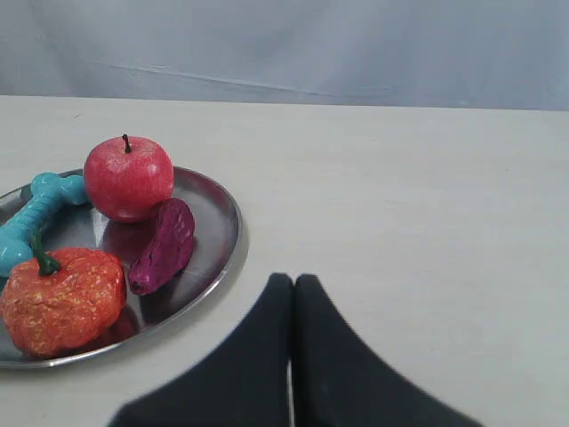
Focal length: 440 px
Please tell me the depth of the bone located at (35, 219) as seen from the camera. about 38.7 centimeters
In the left-right direction, how far is the bone located at (35, 219) from the fingers? 21.6 centimeters to the left
